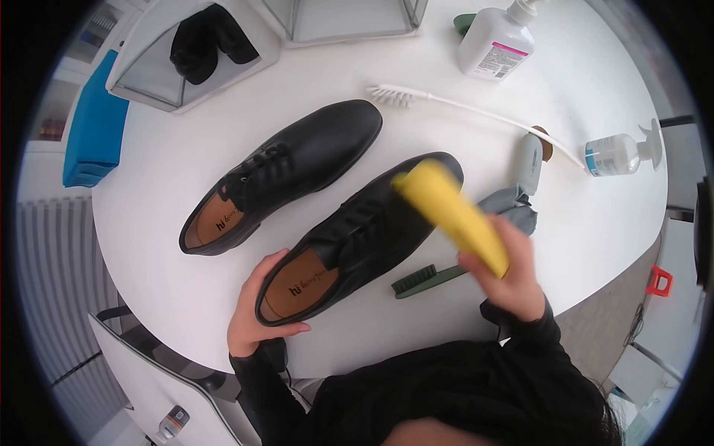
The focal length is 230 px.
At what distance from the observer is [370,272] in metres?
0.250

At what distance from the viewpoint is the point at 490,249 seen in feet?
0.581

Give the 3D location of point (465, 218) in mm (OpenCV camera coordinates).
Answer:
(82, -12, 173)

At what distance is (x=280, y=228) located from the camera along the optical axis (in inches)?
12.02

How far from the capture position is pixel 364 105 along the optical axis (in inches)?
9.91

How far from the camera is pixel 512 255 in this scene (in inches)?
6.87

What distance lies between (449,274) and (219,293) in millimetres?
373

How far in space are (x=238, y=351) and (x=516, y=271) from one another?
1.162 ft

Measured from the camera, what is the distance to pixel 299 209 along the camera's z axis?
30.2cm

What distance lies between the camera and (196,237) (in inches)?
9.77

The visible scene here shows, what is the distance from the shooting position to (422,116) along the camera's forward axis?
0.276m

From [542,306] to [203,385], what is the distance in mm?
773

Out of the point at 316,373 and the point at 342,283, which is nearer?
the point at 342,283

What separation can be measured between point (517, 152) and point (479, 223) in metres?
0.200

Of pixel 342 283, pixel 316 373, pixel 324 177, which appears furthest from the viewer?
pixel 316 373

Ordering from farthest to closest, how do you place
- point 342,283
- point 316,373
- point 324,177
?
point 316,373
point 324,177
point 342,283

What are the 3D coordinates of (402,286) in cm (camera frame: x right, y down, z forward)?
(4.7, 6.7, 28.4)

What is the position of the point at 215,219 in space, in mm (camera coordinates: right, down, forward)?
(-199, -18, 254)

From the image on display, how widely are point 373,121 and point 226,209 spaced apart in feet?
0.718

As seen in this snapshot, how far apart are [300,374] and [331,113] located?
408mm

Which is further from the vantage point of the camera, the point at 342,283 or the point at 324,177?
the point at 324,177

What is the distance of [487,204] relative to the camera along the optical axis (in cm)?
27.1
